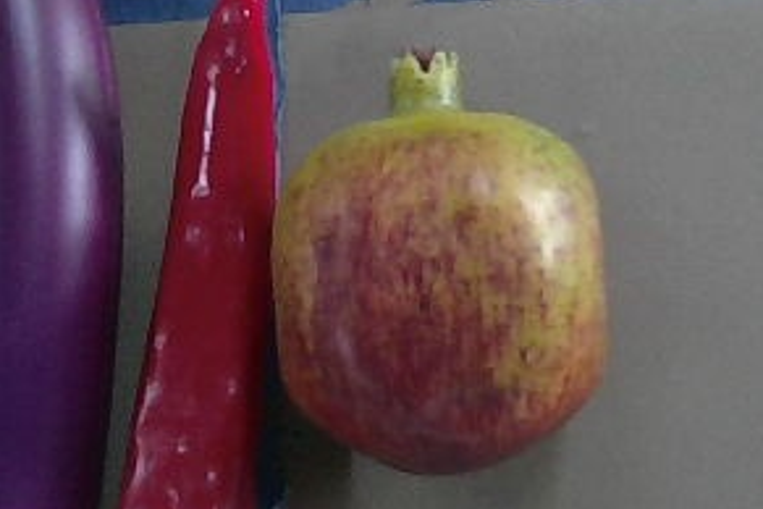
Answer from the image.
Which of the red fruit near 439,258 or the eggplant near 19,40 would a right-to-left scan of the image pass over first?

the red fruit

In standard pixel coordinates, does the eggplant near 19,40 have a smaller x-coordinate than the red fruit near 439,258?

yes

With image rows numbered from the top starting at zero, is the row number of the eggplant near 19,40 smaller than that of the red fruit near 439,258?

yes

